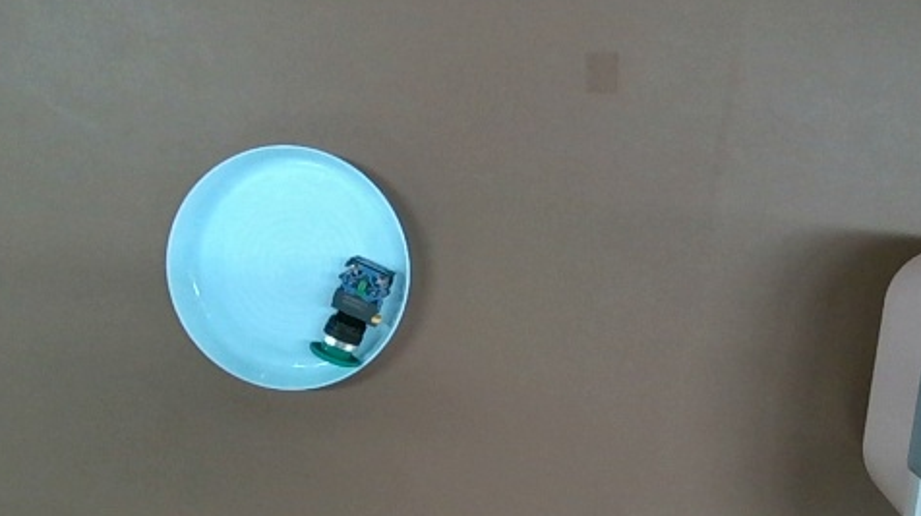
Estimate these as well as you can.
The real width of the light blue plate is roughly 18.5 centimetres.
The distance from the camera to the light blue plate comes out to 57.6 centimetres.
